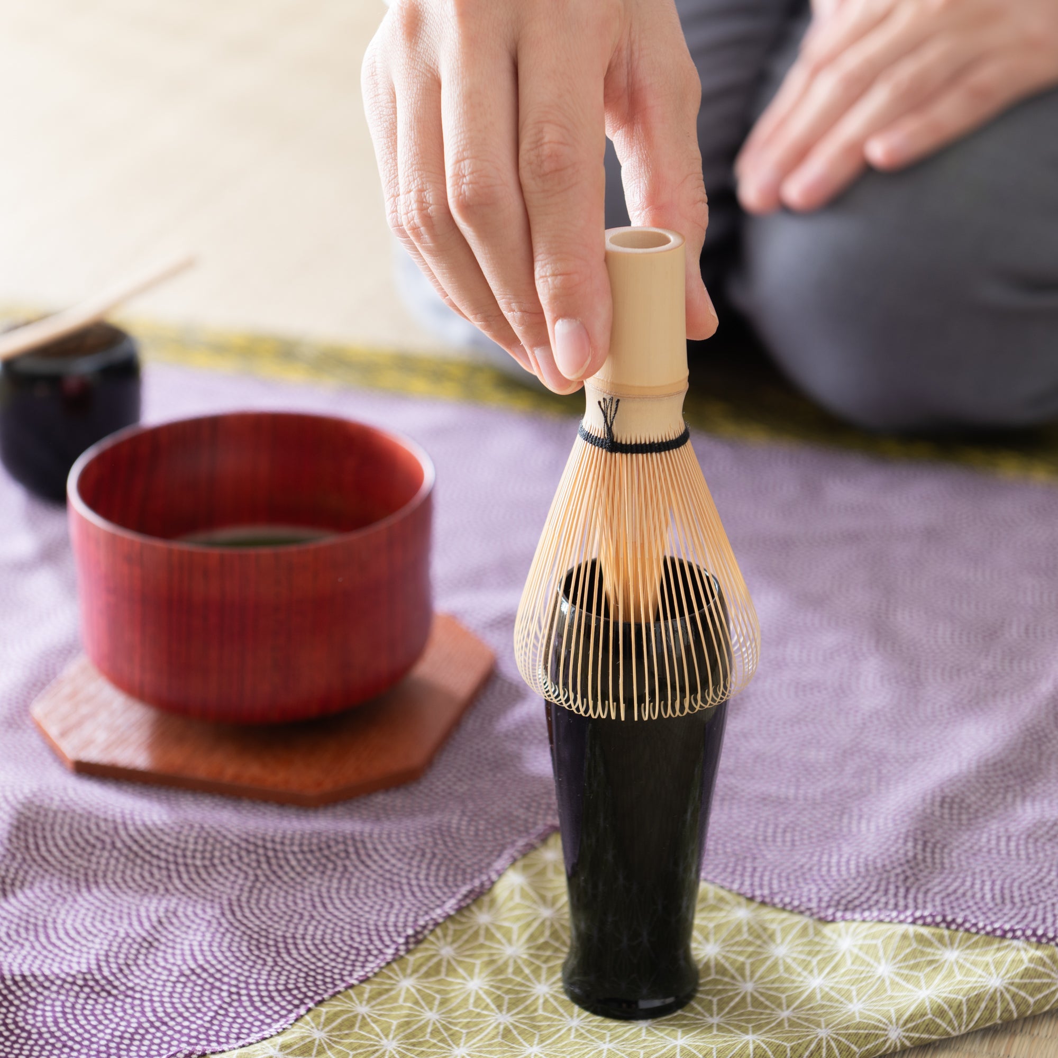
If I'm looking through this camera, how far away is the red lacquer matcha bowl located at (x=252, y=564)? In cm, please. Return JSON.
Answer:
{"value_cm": 56.6}
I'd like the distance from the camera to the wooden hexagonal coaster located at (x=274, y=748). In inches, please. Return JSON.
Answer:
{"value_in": 24.2}
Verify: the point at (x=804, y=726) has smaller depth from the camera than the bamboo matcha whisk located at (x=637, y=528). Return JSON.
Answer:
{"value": false}
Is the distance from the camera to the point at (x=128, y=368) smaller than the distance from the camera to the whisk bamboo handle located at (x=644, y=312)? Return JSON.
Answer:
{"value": false}
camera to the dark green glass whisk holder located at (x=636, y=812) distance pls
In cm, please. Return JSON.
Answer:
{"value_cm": 49.4}
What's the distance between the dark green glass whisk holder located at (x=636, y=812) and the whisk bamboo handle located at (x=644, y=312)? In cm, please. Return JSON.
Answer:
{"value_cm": 12.4}
